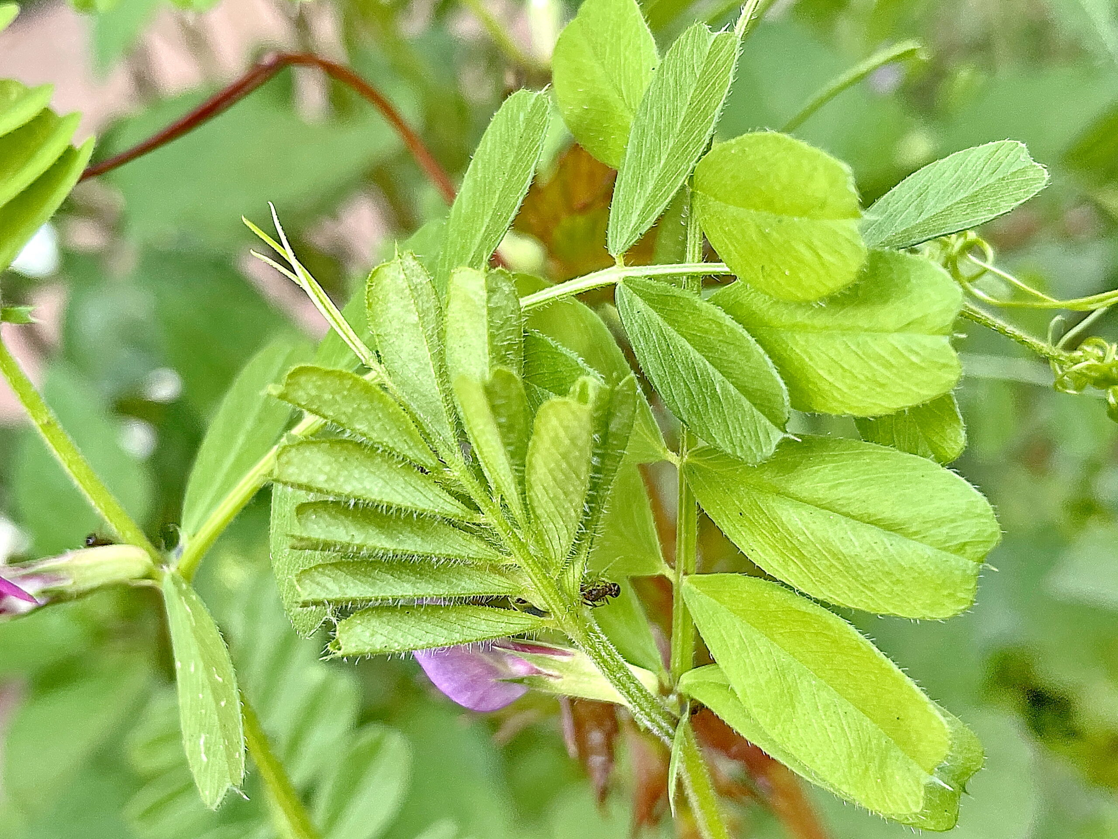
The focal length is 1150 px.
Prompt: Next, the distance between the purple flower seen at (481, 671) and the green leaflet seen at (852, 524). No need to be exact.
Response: 1 inch

